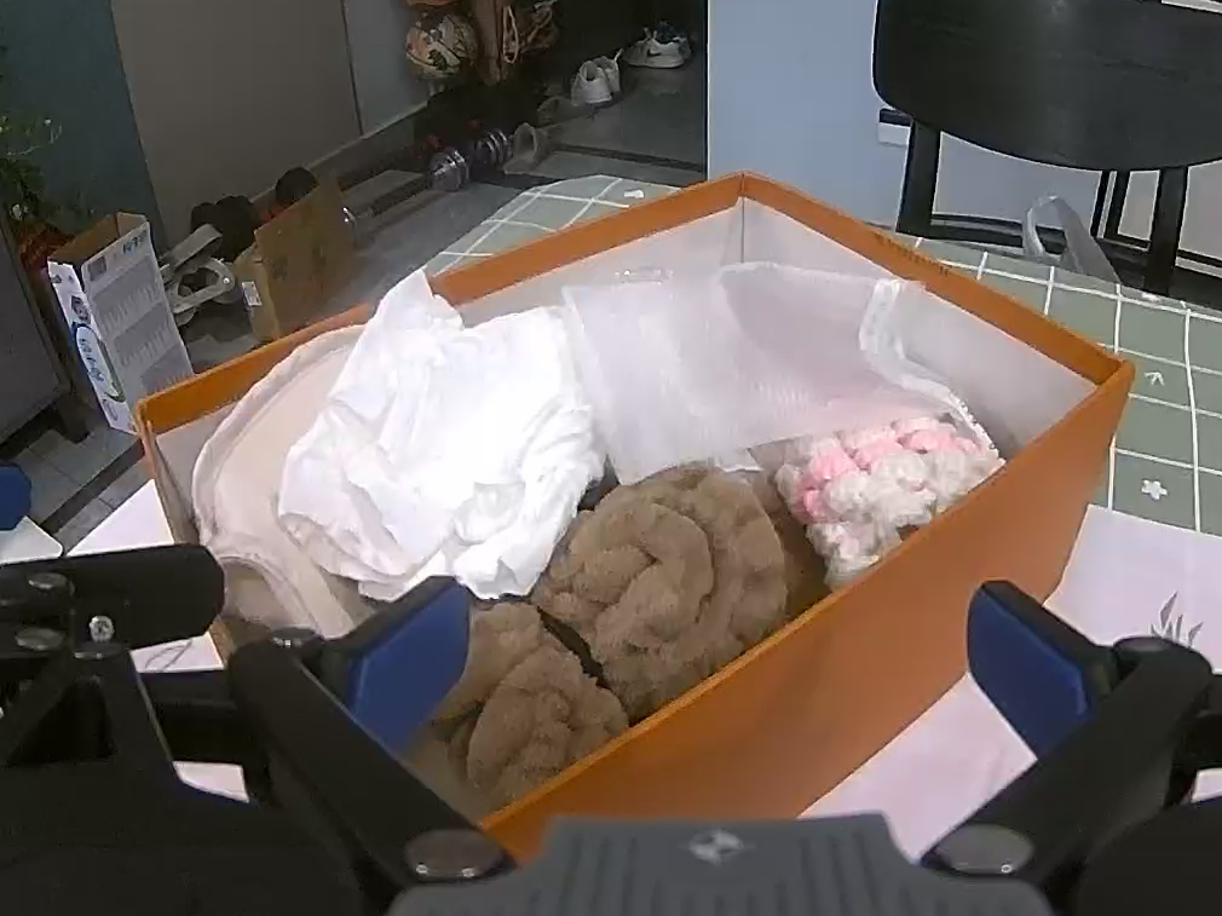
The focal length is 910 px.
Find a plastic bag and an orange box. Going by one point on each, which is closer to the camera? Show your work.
Plastic bag: pixel (745, 353), depth ≈ 35.6 cm
Orange box: pixel (766, 736), depth ≈ 22.9 cm
Depths: 22.9 < 35.6
Closer to the camera: orange box
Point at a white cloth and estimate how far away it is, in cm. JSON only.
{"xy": [449, 453], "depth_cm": 29.3}
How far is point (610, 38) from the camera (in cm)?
307.6
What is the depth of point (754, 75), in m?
2.00
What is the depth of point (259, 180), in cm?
219.3
